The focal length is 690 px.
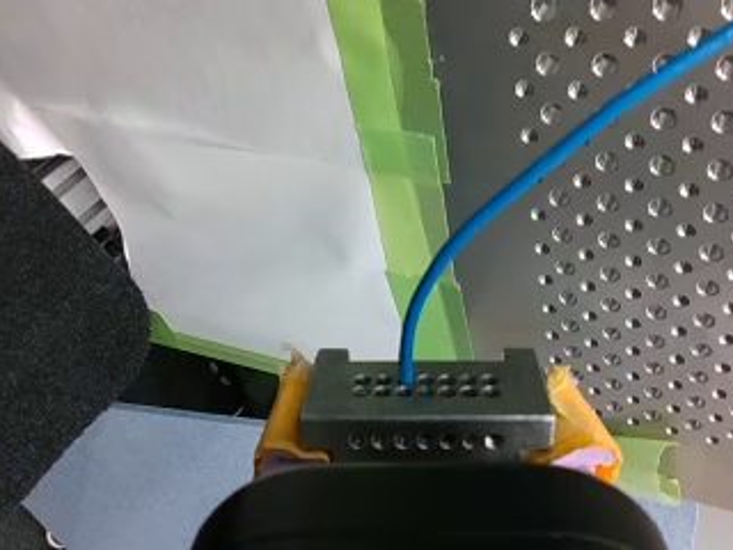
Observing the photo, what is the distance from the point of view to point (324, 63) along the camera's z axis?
0.298 m

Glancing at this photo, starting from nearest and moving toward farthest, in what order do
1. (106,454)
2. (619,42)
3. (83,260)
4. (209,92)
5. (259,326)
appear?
(619,42)
(209,92)
(259,326)
(83,260)
(106,454)

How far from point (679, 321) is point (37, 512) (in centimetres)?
68.4

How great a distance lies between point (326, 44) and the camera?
11.38 inches

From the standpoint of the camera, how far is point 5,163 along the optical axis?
503 mm

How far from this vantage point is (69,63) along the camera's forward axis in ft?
1.369

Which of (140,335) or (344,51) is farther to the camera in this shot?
(140,335)

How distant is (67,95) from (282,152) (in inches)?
6.83

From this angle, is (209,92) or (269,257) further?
(269,257)

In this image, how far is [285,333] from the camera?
0.490m

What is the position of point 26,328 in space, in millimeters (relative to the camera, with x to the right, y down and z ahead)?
(-241, 39, 509)

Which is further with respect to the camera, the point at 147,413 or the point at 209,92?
the point at 147,413

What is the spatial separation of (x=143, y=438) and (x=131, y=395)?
0.304m

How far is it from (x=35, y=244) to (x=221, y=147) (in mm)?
208

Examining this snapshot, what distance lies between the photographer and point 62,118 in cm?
46.8

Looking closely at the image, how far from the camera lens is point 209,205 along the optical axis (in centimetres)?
43.4

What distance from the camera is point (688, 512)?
426 mm

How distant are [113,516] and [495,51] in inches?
23.80

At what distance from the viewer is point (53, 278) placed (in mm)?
523

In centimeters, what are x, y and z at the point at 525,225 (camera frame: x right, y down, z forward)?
(7.1, -2.2, 30.5)

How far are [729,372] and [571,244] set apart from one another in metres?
0.098

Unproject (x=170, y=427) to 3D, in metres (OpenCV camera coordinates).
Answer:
(-0.153, 0.120, 0.551)

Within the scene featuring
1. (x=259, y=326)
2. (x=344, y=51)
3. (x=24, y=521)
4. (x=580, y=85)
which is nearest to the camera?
(x=580, y=85)
